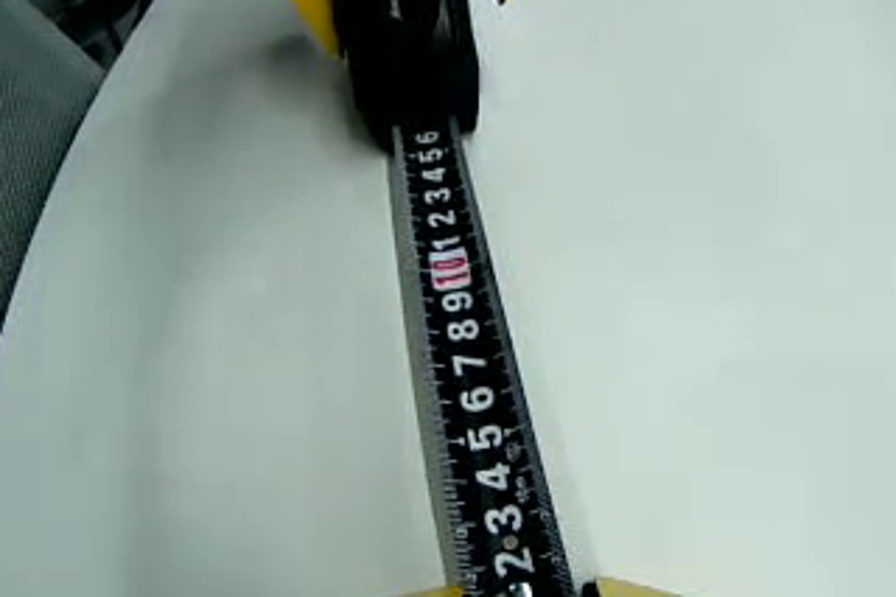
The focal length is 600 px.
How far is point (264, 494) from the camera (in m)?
0.141
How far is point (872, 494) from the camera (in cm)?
12.9
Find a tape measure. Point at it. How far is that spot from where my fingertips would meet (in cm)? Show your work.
Where the fingertips would meet: pixel (529, 583), depth ≈ 12.5 cm
Tape measure: pixel (485, 477), depth ≈ 13.4 cm
Ahead = object depth - fingertip depth = 13.4 - 12.5 = 0.9 cm
Right of the fingertips ≈ -1.0 cm
Down from the fingertips ≈ -2.3 cm
Straight-line distance = √(ahead² + right² + down²) = √(0.9² + (-1.0)² + (-2.3)²) = 2.7 cm
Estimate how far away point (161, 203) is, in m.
0.207
